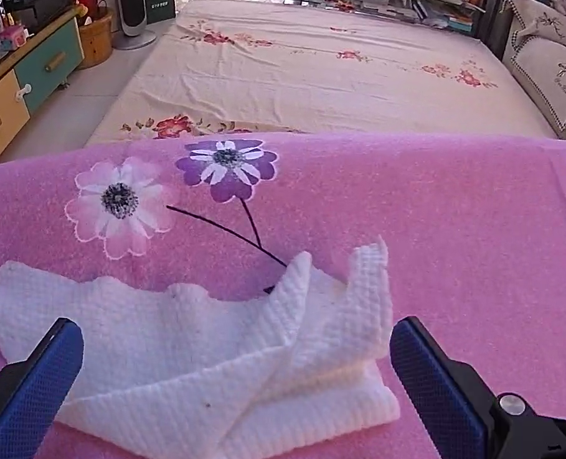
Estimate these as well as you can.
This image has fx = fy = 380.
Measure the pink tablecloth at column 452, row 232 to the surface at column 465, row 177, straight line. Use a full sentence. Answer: The segment joining the pink tablecloth at column 452, row 232 and the surface at column 465, row 177 has a length of 4 cm.
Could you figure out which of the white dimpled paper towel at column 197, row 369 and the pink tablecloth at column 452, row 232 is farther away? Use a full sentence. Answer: Looking at the white dimpled paper towel at column 197, row 369 and the pink tablecloth at column 452, row 232, the one further back is the pink tablecloth.
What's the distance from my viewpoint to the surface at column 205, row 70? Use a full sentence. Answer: The depth at the surface at column 205, row 70 is 130 cm.
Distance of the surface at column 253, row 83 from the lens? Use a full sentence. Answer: The image puts the surface at column 253, row 83 at a depth of 125 cm.
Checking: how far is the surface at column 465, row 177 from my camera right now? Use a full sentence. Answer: In this image, the depth of the surface at column 465, row 177 is roughly 20 cm.
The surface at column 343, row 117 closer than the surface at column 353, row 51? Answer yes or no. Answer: Yes.
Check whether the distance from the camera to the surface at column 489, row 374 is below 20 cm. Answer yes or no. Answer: Yes.
